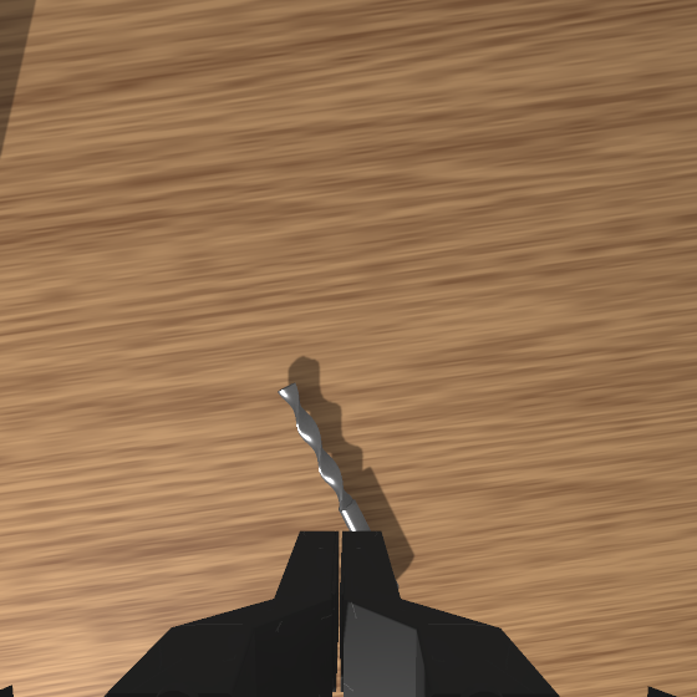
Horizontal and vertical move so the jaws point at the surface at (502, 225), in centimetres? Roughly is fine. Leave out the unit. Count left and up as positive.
(-5, 8)
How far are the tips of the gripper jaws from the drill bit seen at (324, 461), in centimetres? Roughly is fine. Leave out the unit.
6
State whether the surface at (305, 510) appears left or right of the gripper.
left
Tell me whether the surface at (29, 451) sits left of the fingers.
yes
